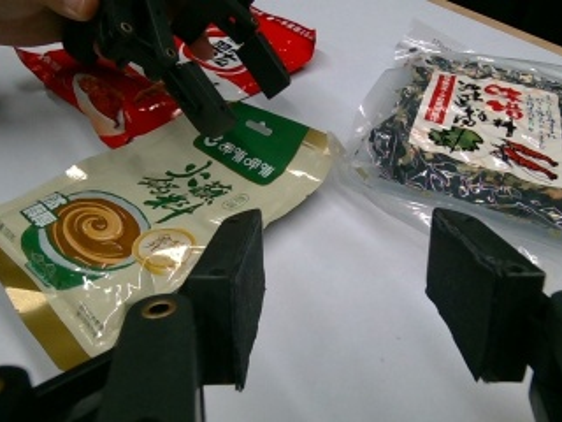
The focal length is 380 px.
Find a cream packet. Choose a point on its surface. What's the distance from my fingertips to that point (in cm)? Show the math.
Where the fingertips would meet: at (344, 233), depth ≈ 11.2 cm
Cream packet: at (136, 218), depth ≈ 21.7 cm
Ahead = object depth − fingertip depth = 21.7 − 11.2 = 10.5 cm
Right of the fingertips ≈ -11.0 cm
Down from the fingertips ≈ -0.2 cm
Straight-line distance = √(ahead² + right² + down²) = √(10.5² + (-11.0)² + (-0.2)²) = 15.2 cm
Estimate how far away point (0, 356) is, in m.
0.17
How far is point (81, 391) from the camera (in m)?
0.06
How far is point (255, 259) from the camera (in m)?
0.09
